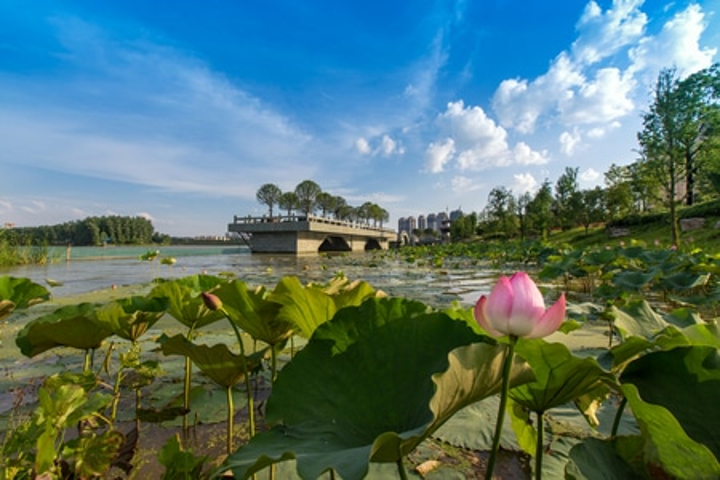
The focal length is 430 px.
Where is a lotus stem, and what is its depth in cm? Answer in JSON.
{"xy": [247, 378], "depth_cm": 105.5}
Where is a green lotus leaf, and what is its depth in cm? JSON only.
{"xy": [312, 303], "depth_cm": 102.7}
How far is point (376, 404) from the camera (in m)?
0.925
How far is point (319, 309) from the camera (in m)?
1.035
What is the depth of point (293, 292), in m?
1.022
